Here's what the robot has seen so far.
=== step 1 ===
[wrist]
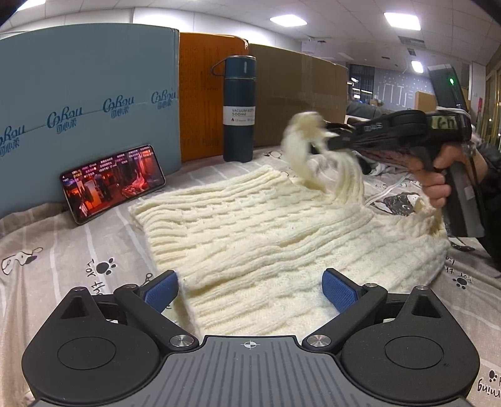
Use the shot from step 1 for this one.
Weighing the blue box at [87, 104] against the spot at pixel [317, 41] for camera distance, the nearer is the blue box at [87, 104].
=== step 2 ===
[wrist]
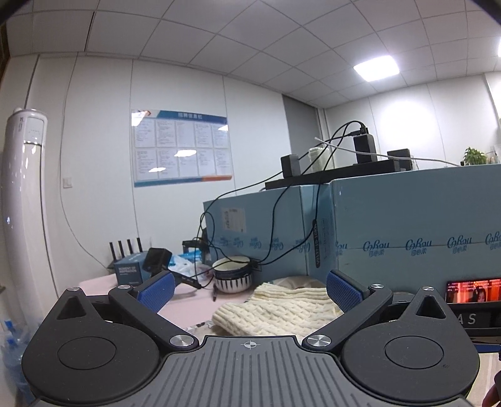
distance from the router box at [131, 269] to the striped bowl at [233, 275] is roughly 0.40 m
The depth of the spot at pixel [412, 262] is 0.35 m.
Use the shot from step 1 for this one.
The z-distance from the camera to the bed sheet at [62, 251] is 0.18 m.
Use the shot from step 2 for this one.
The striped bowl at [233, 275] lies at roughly 0.62 m from the camera.
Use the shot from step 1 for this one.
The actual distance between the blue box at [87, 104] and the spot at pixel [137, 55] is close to 0.11 m.
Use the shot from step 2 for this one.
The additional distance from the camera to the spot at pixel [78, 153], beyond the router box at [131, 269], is 0.81 m.
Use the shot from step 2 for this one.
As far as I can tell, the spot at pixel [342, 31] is 1.72 m from the camera.
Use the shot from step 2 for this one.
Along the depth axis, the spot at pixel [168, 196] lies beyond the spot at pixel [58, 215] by 0.74 m.
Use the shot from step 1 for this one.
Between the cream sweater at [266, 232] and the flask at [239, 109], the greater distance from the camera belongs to the flask.
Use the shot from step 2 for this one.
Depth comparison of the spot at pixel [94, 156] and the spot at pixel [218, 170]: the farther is the spot at pixel [218, 170].
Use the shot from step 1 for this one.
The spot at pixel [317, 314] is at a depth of 0.14 m.
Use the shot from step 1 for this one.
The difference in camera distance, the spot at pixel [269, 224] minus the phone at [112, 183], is -0.05 m.
